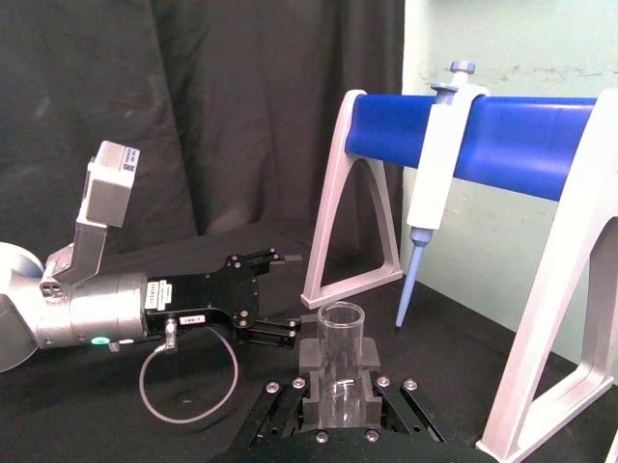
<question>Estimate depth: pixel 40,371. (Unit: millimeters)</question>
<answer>425mm</answer>
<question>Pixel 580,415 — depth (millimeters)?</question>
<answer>350mm</answer>
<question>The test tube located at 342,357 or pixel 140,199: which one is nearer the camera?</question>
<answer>the test tube located at 342,357</answer>
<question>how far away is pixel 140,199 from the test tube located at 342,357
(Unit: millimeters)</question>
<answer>658mm</answer>
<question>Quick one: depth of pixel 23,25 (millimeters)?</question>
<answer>539mm</answer>
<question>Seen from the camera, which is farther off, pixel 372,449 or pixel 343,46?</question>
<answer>pixel 343,46</answer>
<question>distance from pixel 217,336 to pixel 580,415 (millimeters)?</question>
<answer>387mm</answer>
